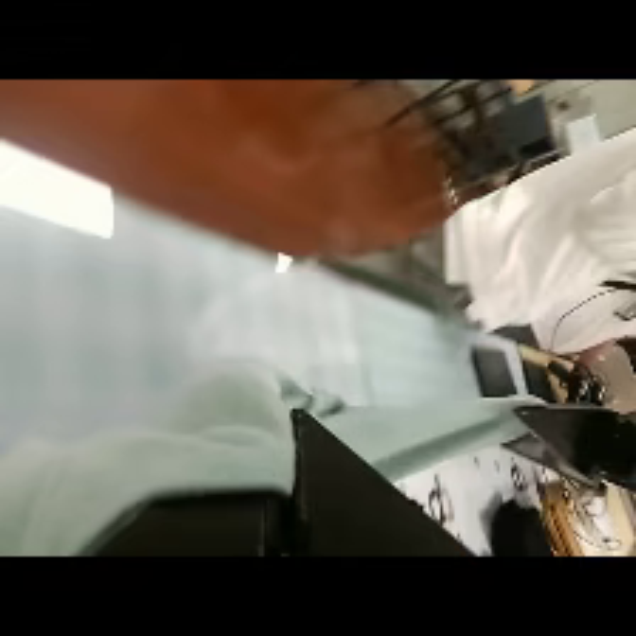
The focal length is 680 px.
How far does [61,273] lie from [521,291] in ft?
3.913

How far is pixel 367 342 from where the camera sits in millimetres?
1066

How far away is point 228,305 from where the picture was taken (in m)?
0.764

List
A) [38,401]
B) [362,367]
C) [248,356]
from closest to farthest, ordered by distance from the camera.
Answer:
[38,401]
[248,356]
[362,367]

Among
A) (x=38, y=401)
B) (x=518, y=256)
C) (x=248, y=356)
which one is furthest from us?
(x=518, y=256)

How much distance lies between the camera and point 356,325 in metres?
1.048

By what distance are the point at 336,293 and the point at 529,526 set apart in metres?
0.717

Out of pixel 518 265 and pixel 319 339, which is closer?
pixel 319 339

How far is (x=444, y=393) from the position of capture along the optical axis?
4.289 ft

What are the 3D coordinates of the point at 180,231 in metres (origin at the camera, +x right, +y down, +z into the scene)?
(-0.123, -0.104, 0.723)

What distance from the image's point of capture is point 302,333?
0.894 meters

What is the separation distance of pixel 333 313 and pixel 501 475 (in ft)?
2.219

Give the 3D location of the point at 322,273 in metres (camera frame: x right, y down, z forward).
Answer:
(0.038, -0.080, 0.995)

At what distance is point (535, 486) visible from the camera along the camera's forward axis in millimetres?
1631

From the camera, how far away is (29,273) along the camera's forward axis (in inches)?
21.09

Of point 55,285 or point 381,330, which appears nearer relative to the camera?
point 55,285

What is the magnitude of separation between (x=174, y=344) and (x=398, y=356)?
57.3cm

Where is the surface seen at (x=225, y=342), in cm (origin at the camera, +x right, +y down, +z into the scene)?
(-7.7, 1.4, 74.3)

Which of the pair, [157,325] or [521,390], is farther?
[521,390]

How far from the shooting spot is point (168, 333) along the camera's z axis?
66.6 cm

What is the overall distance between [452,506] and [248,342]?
0.581 meters

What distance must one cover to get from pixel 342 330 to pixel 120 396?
0.463m

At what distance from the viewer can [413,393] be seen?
1170mm
